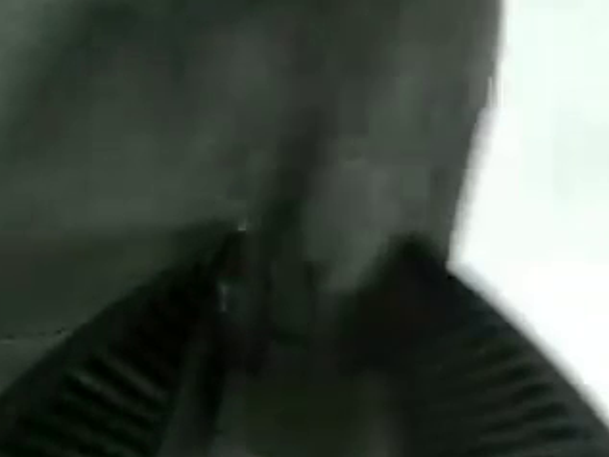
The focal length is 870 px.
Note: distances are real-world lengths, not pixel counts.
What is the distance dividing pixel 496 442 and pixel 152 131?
0.218 feet

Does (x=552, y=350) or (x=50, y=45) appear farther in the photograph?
(x=552, y=350)

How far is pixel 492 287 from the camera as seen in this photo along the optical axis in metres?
0.142

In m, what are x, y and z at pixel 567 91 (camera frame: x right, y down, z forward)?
(0.038, -0.020, 0.125)

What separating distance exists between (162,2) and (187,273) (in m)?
0.038

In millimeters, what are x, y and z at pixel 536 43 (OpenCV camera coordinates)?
(33, -26, 121)

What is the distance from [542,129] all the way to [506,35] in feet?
0.053

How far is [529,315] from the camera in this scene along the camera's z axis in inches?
5.70

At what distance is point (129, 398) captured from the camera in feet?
0.324

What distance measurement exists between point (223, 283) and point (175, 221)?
1.8 centimetres

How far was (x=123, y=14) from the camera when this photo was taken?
4.65 inches

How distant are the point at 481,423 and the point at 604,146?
5.5 centimetres

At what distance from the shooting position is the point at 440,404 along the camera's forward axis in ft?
0.320

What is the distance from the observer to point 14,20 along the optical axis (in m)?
0.116

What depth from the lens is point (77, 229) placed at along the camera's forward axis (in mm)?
134

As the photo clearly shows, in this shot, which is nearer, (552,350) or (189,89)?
(189,89)

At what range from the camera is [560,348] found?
148 mm

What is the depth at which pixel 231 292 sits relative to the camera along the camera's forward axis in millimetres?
121

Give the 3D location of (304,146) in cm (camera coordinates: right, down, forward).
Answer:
(0.0, -1.2, 12.9)

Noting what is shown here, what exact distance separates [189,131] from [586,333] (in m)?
0.073
